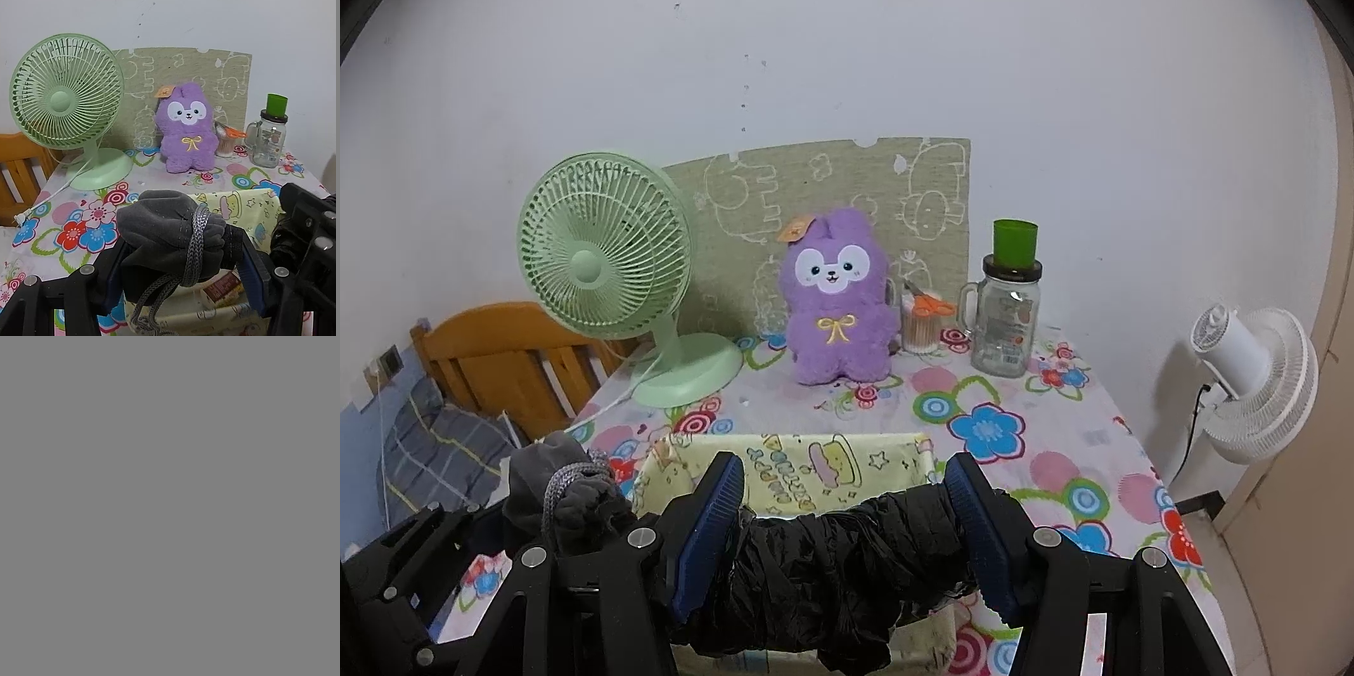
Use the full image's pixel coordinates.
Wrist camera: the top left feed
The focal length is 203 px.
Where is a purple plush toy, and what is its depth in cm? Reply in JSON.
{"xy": [186, 133], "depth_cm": 44.7}
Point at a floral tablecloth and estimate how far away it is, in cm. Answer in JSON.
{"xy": [75, 231], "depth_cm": 31.9}
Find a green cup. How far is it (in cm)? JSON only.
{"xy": [277, 106], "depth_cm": 42.3}
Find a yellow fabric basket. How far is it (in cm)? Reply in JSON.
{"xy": [246, 208], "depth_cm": 27.6}
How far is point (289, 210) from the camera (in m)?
0.112
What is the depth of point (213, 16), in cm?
39.3
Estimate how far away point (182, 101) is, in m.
0.459
